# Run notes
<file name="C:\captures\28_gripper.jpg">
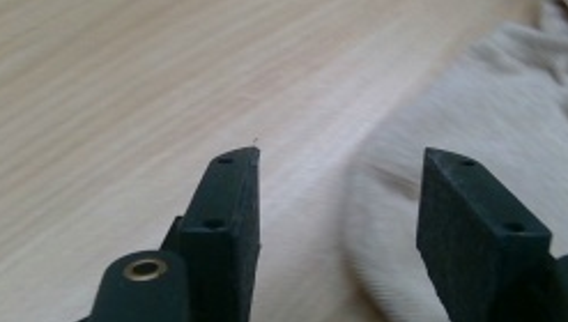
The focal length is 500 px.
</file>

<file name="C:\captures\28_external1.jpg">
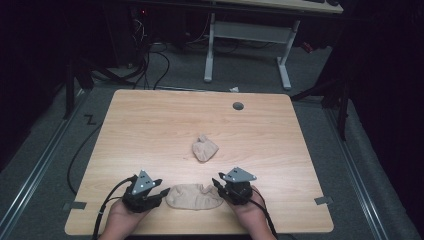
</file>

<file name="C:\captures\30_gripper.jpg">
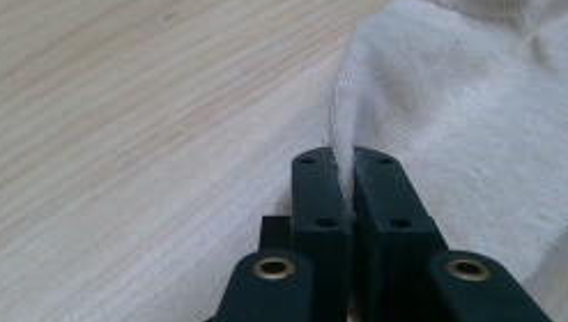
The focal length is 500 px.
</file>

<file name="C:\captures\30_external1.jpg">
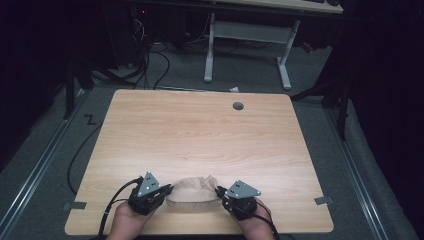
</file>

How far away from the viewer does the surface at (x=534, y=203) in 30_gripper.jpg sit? 10.6 centimetres
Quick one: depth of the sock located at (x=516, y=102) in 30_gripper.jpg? 13.3 centimetres
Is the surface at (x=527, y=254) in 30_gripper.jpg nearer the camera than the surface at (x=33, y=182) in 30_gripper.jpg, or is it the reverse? the surface at (x=527, y=254) in 30_gripper.jpg
